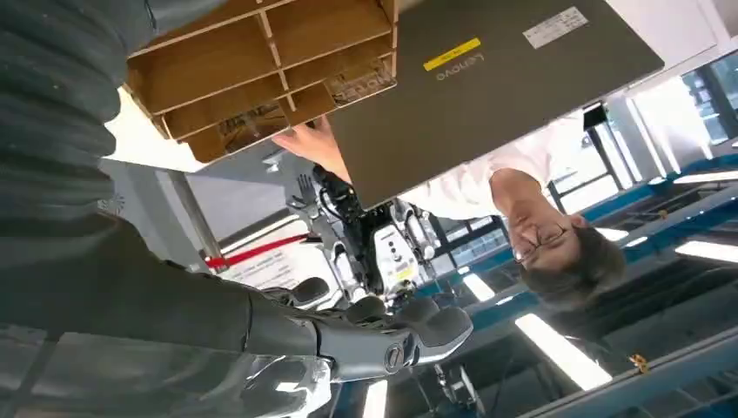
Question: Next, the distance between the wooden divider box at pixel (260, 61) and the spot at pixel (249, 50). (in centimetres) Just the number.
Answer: 1.2

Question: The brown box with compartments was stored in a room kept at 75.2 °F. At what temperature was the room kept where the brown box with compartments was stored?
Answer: The room was kept at 75.2 °F.

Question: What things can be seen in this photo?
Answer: In view are a Lenovo laptop, a brown box with compartments, a person wearing glasses, black robot fingers, a robot in the background and ceiling lights.

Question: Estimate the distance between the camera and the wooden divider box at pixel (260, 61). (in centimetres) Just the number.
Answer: 28.7

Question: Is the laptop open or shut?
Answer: The laptop is open.

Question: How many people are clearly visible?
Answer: One person is clearly visible.

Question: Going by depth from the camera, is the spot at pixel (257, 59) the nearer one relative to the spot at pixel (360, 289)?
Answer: Yep.

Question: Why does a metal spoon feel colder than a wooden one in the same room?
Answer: Metal conducts heat away from your hand faster than wood does, so it feels colder.

